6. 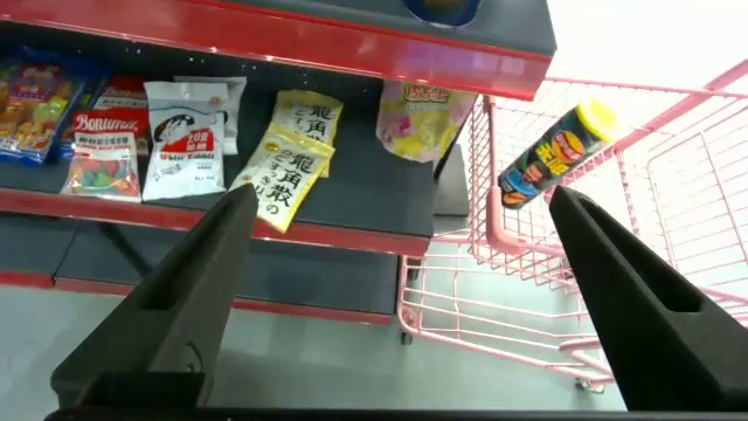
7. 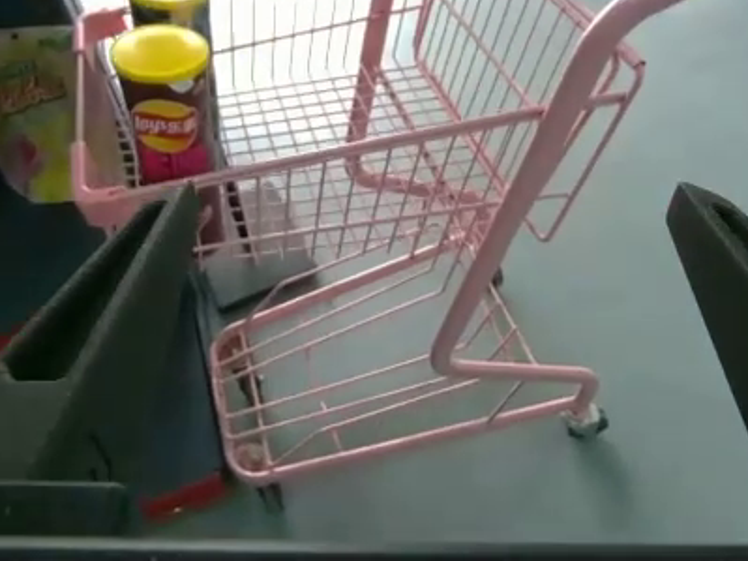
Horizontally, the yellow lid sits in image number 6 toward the right.
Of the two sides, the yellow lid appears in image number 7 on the left.
